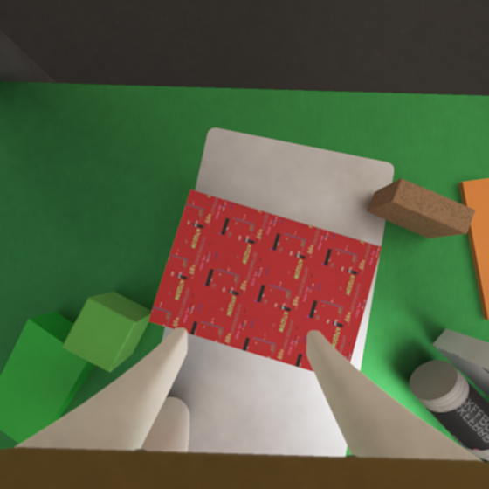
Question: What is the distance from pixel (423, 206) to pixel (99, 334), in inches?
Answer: 13 inches

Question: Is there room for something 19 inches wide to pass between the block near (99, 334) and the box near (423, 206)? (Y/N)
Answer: N

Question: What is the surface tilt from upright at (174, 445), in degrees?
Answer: 5°

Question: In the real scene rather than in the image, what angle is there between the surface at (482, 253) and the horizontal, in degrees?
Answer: 0°

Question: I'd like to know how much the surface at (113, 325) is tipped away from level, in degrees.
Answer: 0°

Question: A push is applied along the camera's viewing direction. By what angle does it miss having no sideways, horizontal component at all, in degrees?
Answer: 4°

